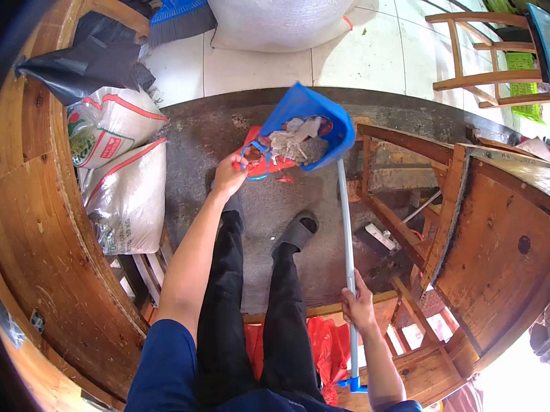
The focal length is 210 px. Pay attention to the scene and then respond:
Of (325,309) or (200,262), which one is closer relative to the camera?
(200,262)

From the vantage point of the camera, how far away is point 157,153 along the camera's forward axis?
0.610m

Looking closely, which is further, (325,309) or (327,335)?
(325,309)

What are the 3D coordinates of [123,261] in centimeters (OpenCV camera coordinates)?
(-113.4, 38.7, 122.2)

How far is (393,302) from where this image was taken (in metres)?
0.923

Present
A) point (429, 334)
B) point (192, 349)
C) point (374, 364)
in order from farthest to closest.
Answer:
1. point (429, 334)
2. point (374, 364)
3. point (192, 349)

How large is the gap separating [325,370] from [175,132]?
1.064 meters

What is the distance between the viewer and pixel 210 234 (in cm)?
39.1

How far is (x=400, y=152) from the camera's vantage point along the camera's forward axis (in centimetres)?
65.4

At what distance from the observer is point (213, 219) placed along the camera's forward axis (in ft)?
1.317

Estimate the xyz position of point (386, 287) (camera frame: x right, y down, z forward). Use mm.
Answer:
(663, 494, 1083)

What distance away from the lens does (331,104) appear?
48.7 cm

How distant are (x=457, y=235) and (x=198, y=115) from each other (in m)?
0.892

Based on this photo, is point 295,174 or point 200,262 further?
point 295,174

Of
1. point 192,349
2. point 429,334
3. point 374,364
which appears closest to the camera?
point 192,349

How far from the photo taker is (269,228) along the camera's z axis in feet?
3.144

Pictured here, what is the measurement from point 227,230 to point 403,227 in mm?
612

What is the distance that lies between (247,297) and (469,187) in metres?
1.159

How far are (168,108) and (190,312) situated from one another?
755 millimetres

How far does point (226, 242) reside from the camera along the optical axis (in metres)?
0.756

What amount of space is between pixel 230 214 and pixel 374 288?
950 millimetres

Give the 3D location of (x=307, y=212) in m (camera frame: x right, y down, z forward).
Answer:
(0.138, 0.029, 0.892)

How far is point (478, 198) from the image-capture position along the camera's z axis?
22.1 centimetres
